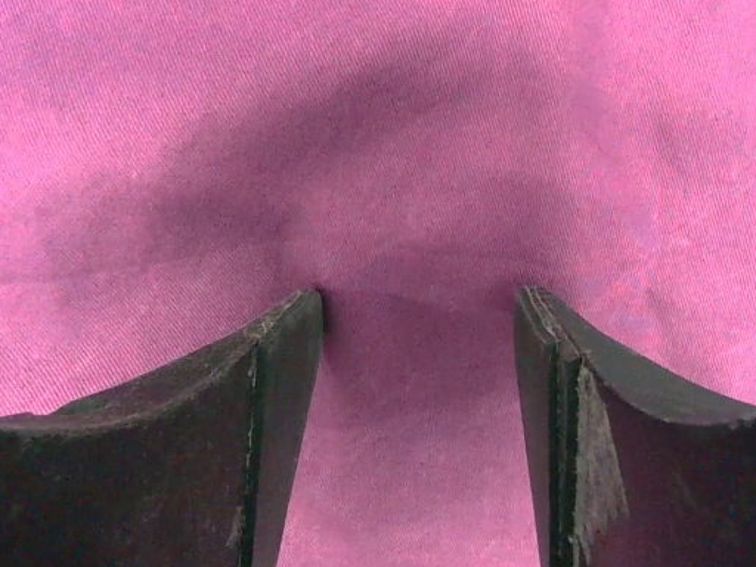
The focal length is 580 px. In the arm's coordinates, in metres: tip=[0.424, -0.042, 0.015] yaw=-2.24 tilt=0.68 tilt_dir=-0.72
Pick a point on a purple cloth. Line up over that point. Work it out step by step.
Purple cloth: at (415, 96)
Where the gripper would land: (416, 294)
Error right in the image ≈ 0.000 m
Error up in the image ≈ 0.050 m
Image right, in the arm's axes = (cos(yaw), sin(yaw)) = (cos(-2.24), sin(-2.24)) = (-0.620, -0.784)
Image up, in the arm's axes = (-sin(yaw), cos(yaw)) = (0.784, -0.620)
Move = error right · image right + error up · image up = 0.000 · (-0.620, -0.784) + 0.050 · (0.784, -0.620) = (0.039, -0.031) m
Target = tip + move = (0.424, -0.042) + (0.039, -0.031) = (0.463, -0.073) m
Length of the move = √(0.039² + (-0.031)²) = 0.050 m
Lined up already (within 0.02 m)? 0.050 ≥ 0.02, so no
